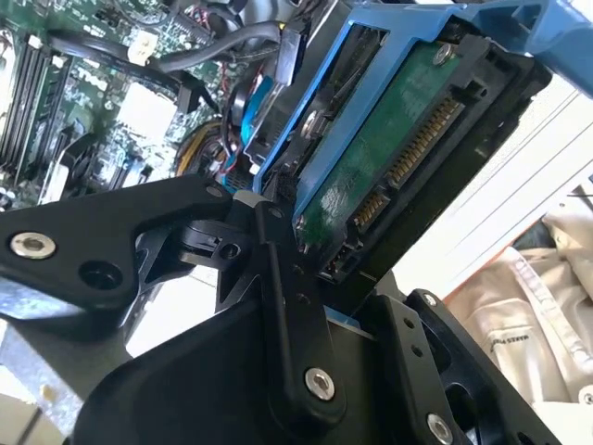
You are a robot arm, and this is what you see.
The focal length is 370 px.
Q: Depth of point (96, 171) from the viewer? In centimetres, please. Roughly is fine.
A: I'd say 38 centimetres.
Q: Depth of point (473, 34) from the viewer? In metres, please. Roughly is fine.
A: It's 0.09 metres away.
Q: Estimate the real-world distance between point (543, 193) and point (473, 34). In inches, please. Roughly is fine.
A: About 17 inches.
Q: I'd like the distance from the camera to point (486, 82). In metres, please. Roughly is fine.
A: Point (486, 82) sits about 0.08 metres away.
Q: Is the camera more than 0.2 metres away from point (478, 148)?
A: no
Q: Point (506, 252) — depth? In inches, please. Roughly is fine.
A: It's 27 inches away.
